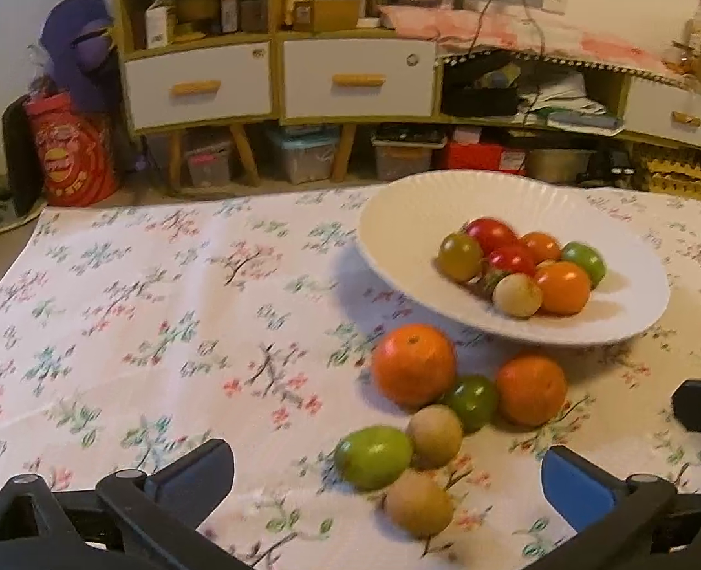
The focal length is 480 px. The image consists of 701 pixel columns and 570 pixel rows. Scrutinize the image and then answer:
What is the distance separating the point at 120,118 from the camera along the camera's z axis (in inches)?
48.27

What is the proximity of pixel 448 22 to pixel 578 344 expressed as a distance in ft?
3.57

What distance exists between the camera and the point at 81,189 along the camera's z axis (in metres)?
1.21

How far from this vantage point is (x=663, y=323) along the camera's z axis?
0.946 feet

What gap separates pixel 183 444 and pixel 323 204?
0.856 ft

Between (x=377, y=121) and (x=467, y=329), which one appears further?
(x=377, y=121)

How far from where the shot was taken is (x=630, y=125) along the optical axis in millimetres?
1147

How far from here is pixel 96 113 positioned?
114.9cm

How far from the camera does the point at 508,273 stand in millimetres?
280

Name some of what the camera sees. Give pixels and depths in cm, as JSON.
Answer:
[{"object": "light green fruit", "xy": [374, 456], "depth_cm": 19.6}, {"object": "white ribbed plate", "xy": [402, 230], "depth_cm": 32.9}, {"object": "dark green tomato", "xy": [472, 402], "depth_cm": 21.9}, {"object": "floral cloth", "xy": [143, 319], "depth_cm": 29.8}]

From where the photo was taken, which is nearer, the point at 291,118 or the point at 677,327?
the point at 677,327

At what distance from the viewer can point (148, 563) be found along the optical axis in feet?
0.19

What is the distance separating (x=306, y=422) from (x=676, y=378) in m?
0.23

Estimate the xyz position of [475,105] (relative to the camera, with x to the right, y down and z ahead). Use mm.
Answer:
(306, -461, 1132)

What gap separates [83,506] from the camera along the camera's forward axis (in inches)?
3.16

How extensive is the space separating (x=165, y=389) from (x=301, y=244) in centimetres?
16.0

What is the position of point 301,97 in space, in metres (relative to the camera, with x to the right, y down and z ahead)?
(-0.125, -0.459, 1.114)

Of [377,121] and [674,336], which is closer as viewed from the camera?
[674,336]
